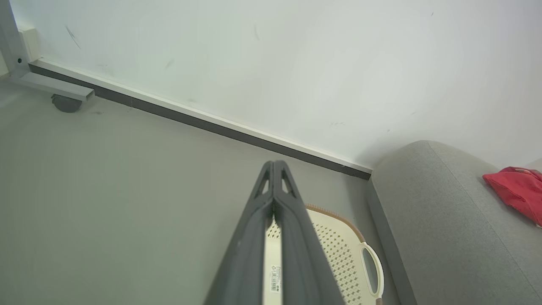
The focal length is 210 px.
Nearer to camera: the point at 197,135, or the point at 456,220? Answer: The point at 456,220
Could you estimate how far the point at 55,262 is from the camera? [meters] A rough figure will do. Answer: 0.36 meters
Now determine: the point at 482,207 or the point at 91,47, which is farther from the camera? Answer: The point at 91,47
In terms of depth, which comes first from the camera: the point at 459,126 or the point at 210,15? Answer: The point at 210,15
